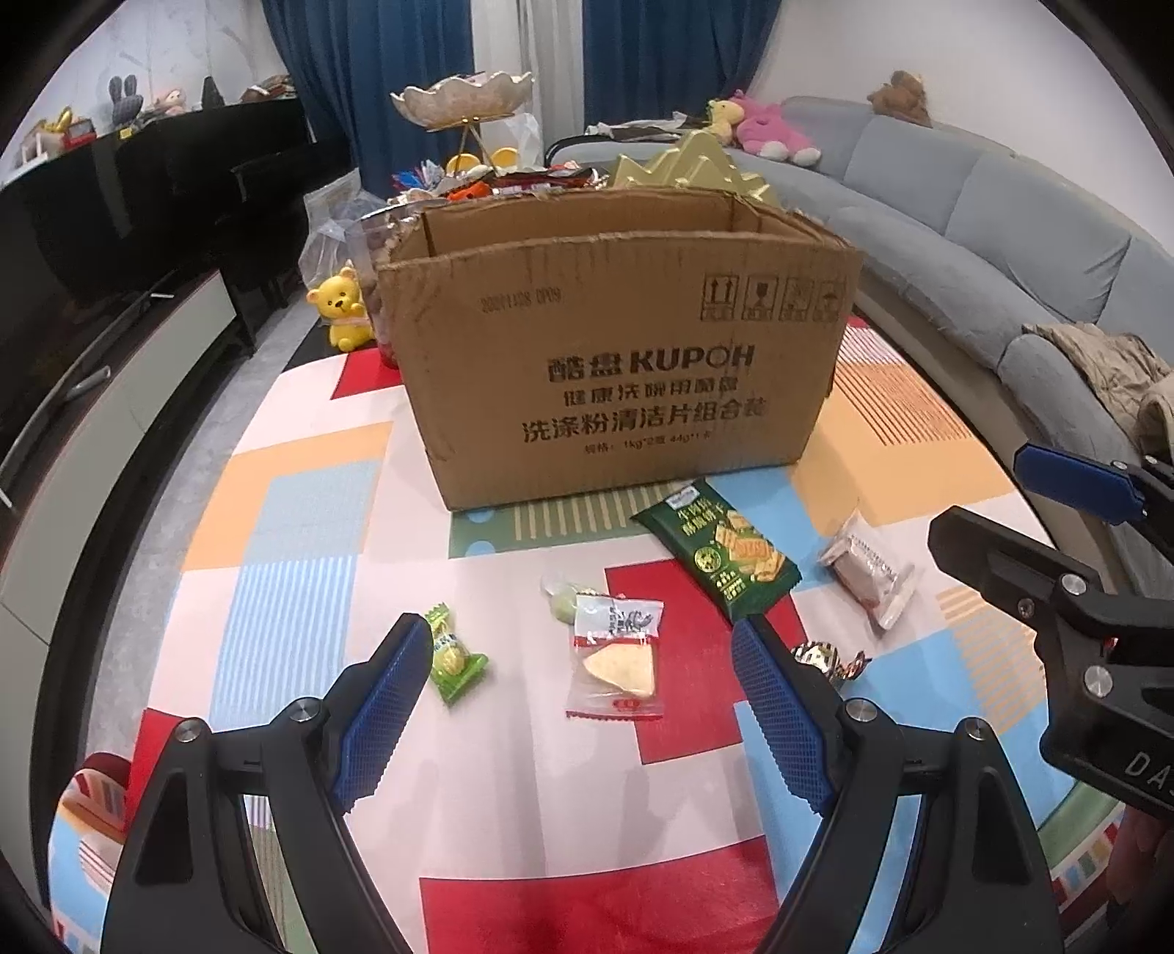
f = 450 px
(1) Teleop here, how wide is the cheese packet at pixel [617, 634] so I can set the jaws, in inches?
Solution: Around 1.5 inches across.
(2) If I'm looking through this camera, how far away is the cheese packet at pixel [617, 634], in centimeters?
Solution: Estimated at 20.5 centimeters.
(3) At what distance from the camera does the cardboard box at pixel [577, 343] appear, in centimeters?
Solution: Estimated at 19.1 centimeters.
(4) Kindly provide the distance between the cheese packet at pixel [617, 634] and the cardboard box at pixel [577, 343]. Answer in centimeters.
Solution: Looks like 13.4 centimeters.
